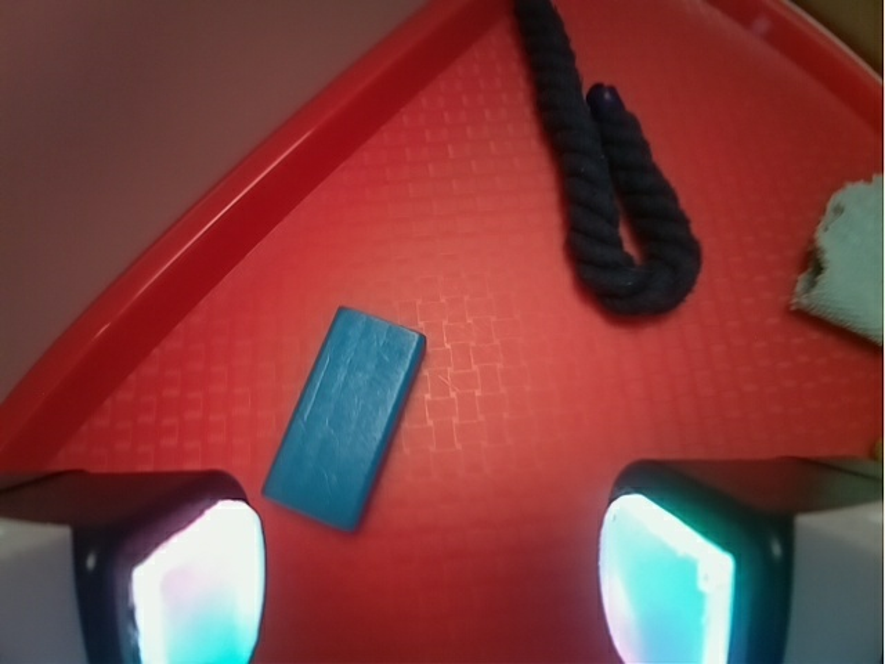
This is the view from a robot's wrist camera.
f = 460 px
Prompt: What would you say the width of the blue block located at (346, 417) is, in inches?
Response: 1.2 inches

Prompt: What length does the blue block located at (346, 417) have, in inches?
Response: 2.5 inches

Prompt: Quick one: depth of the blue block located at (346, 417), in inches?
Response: 5.4 inches

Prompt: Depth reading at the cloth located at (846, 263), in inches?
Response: 6.2 inches

